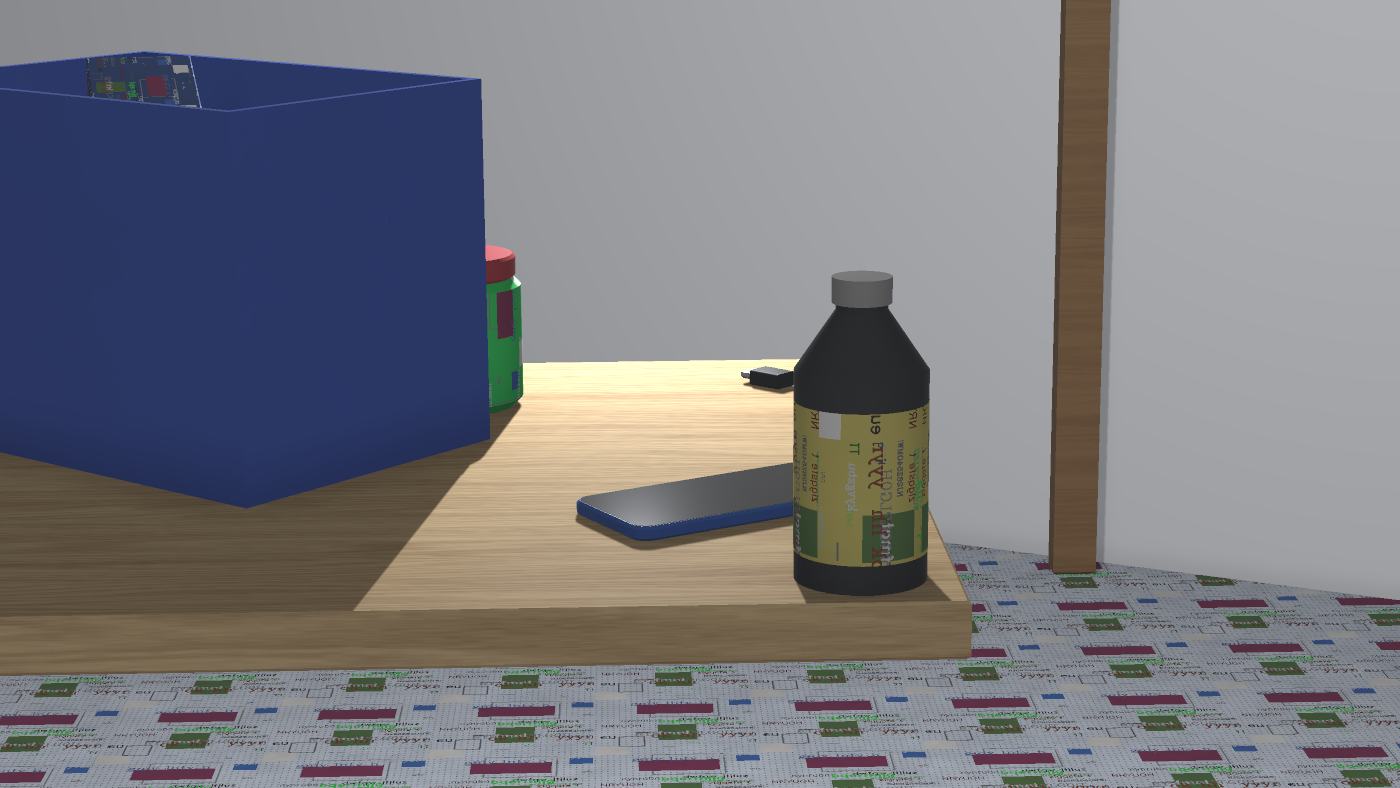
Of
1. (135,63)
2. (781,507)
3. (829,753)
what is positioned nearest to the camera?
(781,507)

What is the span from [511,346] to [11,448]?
1.031 feet

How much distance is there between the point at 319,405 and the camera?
5.003 feet

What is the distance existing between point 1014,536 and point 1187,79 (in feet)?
2.71

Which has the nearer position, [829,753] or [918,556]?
[918,556]

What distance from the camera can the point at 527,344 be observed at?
16.033 feet

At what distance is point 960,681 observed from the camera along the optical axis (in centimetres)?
388.1

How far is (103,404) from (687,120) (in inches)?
123.97

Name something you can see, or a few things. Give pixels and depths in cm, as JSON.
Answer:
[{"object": "phone", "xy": [694, 504], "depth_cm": 146.1}]

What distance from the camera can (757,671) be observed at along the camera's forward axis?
3931 millimetres

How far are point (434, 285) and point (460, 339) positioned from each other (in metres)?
0.04

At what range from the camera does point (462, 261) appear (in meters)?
1.60

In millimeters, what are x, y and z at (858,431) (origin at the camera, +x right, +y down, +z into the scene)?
(77, 18, 1305)

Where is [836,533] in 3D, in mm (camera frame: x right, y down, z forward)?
(67, 68, 1319)

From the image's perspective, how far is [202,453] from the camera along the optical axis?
1.50 meters

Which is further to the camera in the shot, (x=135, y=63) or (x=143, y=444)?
(x=135, y=63)

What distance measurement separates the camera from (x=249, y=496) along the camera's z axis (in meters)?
1.49

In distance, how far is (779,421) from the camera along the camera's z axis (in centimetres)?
168.4
